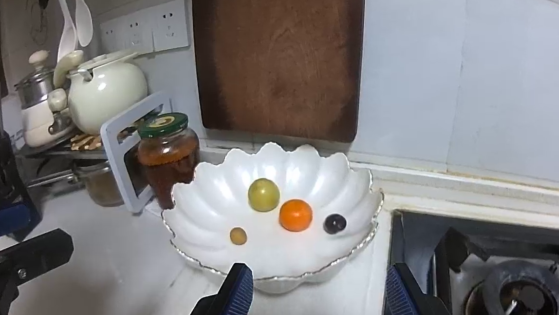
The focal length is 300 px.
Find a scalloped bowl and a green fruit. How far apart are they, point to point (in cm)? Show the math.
Scalloped bowl: pixel (281, 258), depth ≈ 37.1 cm
Green fruit: pixel (262, 194), depth ≈ 42.8 cm
Offset across the image ≈ 8.6 cm
Depth offset = 42.8 - 37.1 = 5.7 cm
Distance = sqrt(offset across the image^2 + depth offset^2) = sqrt(8.6^2 + 5.7^2) = 10.3 cm
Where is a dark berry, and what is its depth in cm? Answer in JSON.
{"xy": [335, 223], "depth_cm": 39.4}
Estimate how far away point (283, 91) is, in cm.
43.0
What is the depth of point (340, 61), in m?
0.384
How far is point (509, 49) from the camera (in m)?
0.336
